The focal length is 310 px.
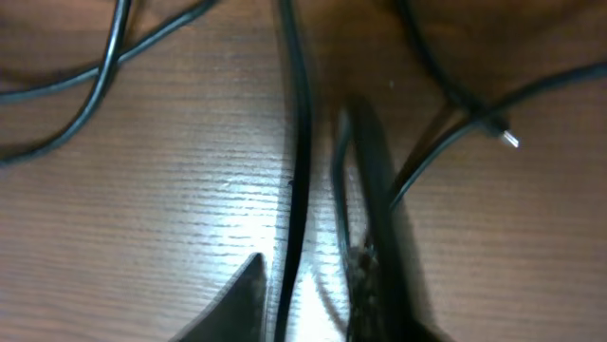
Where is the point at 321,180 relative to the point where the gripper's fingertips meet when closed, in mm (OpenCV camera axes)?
(9, -30, 36)

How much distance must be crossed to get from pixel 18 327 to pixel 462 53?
26.0 cm

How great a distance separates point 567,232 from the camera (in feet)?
0.415

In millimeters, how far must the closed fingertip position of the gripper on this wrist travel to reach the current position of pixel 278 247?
48

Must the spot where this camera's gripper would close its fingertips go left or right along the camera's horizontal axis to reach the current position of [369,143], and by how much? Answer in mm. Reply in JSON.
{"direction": "right", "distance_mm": 28}

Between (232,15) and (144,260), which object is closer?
(232,15)

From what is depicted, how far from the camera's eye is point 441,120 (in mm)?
120

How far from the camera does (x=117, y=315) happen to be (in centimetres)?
16.2

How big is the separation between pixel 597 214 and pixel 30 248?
26.1cm

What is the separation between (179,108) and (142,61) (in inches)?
0.94

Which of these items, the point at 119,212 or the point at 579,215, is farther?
the point at 119,212

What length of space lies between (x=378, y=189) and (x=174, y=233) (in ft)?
0.317

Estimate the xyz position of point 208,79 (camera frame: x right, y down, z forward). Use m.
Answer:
(-0.038, -0.037, 0.126)

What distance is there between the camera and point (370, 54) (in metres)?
0.117

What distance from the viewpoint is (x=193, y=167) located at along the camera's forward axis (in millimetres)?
136

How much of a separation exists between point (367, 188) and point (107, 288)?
14.1cm

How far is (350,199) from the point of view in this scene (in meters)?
0.131

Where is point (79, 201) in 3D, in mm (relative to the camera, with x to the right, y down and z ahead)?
(-106, 15, 146)

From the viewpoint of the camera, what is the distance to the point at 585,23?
4.22 inches

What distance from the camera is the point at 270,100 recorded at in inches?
4.93

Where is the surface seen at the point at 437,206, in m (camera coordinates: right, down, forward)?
(0.058, 0.016, 0.129)

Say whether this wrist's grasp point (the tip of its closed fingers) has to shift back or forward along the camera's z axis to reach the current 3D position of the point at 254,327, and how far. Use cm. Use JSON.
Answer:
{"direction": "back", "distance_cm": 2.4}

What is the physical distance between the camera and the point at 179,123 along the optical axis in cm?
13.1

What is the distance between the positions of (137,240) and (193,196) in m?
0.039

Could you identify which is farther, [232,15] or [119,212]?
[119,212]
